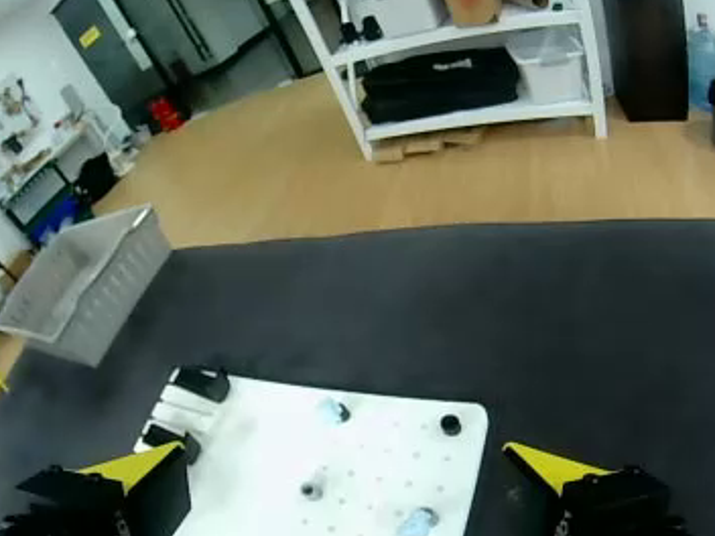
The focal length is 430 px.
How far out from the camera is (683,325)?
238 millimetres

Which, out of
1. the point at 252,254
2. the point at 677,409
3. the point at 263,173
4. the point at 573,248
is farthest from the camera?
the point at 263,173

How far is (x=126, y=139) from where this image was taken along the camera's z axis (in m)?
4.326

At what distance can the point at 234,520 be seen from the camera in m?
0.260

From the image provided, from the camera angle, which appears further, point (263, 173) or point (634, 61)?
point (263, 173)

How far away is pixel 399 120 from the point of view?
1.996 metres

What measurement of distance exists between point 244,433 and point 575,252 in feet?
1.003

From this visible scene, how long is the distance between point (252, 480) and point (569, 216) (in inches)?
55.03

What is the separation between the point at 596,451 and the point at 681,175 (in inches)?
62.85

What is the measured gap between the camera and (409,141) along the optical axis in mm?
2030

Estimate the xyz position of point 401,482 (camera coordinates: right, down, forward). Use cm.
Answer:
(2.7, 13.3, 24.3)

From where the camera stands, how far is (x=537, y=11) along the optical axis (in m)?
1.406

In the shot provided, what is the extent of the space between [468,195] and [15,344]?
125.63 inches

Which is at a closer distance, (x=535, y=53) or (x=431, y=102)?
(x=535, y=53)

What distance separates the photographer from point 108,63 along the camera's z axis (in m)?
3.805

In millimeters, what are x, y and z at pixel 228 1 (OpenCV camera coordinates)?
(-1147, -2428, 3212)

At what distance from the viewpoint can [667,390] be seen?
21.4 cm

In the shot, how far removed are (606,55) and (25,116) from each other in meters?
4.875

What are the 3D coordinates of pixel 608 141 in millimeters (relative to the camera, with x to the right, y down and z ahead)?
(1065, -564, 1564)

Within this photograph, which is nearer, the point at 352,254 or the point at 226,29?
the point at 352,254

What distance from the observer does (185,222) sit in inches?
95.50

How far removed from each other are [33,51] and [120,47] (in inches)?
41.95

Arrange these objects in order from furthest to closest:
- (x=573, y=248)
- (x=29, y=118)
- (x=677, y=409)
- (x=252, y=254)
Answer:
(x=29, y=118) > (x=252, y=254) > (x=573, y=248) > (x=677, y=409)
